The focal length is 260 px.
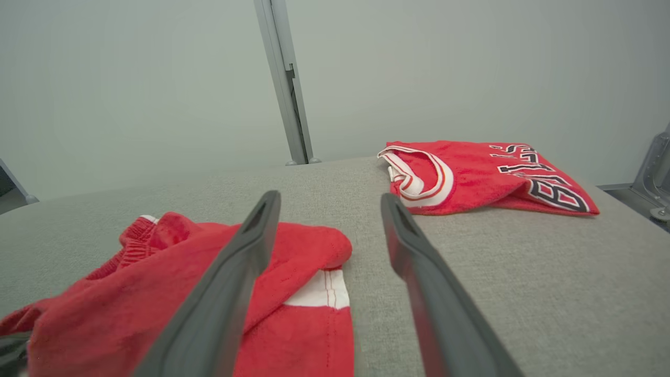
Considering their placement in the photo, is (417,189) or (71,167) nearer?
(417,189)

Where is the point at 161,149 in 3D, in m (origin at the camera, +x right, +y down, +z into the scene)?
(-0.500, -0.103, 0.739)

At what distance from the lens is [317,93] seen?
25.42 inches

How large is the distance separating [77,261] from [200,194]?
0.16 metres

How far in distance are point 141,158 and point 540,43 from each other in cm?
109.6

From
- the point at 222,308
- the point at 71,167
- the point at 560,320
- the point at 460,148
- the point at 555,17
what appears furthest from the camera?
the point at 71,167

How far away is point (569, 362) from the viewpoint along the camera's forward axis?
14.2 cm

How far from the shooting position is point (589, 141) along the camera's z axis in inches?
26.29

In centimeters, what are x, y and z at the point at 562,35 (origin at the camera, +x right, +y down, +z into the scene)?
(52.2, -33.6, 55.0)

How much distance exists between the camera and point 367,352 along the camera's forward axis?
16.7 centimetres

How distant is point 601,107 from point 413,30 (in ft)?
1.75

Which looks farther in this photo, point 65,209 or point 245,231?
point 65,209

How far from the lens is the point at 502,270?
8.01 inches

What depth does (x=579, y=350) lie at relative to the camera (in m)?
0.15

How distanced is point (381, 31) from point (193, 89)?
0.48 meters

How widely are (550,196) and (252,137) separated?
2.146 ft

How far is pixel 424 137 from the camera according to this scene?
68.9 cm

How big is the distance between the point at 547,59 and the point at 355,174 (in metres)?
0.58

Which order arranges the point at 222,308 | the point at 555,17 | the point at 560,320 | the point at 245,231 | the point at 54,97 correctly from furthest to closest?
the point at 54,97, the point at 555,17, the point at 560,320, the point at 245,231, the point at 222,308

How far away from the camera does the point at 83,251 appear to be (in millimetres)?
298

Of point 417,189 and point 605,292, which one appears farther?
point 417,189

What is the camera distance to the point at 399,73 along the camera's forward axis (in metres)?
0.61

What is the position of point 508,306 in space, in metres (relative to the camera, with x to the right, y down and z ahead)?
(0.127, 0.088, 0.179)
